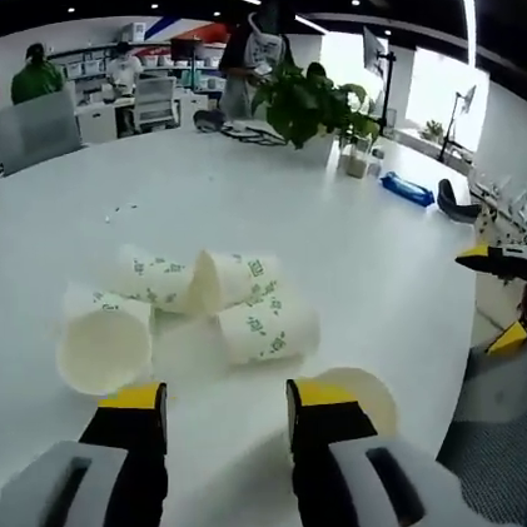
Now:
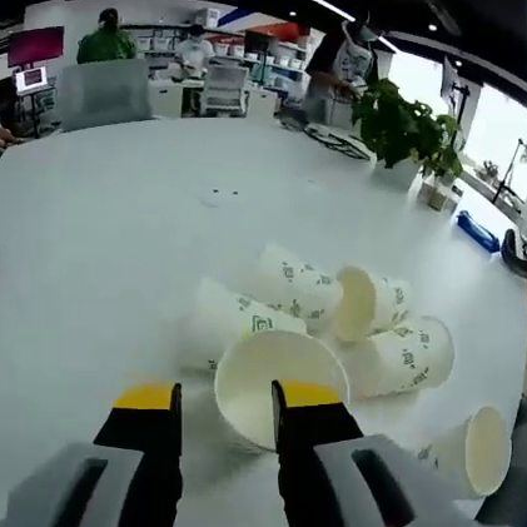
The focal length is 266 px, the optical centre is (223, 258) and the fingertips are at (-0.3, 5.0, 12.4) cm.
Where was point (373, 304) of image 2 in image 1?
[217, 281]
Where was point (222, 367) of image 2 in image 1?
[61, 348]
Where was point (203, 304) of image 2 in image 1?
[67, 304]
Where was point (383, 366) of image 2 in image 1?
[227, 335]
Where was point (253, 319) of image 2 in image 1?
[103, 308]
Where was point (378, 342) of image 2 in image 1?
[224, 314]
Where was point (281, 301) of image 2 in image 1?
[137, 291]
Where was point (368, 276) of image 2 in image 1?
[210, 255]
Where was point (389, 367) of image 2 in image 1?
[235, 336]
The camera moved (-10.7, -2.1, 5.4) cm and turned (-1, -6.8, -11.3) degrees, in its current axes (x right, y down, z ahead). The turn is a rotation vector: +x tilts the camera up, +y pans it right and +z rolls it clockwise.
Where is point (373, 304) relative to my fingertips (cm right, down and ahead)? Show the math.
Match in image 1: (217, 281)
Lens distortion: too large to triangulate
Estimated depth ≈ 20.0 cm
Right of the camera ≈ 12.9 cm
Down from the camera ≈ 4.0 cm
From the fingertips = (right, down, depth) - fingertips = (12.9, 4.0, 20.0) - (-0.3, 5.0, 12.4) = (13.2, -1.0, 7.6) cm
If I closed now, would that point be between the fingertips? no
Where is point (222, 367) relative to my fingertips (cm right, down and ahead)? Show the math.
Match in image 1: (61, 348)
Lens distortion: too large to triangulate
Estimated depth ≈ 12.9 cm
Right of the camera ≈ -0.1 cm
Down from the camera ≈ 5.6 cm
From the fingertips = (right, down, depth) - fingertips = (-0.1, 5.6, 12.9) - (-0.3, 5.0, 12.4) = (0.2, 0.6, 0.5) cm
If I closed now, would that point be between the fingertips? yes
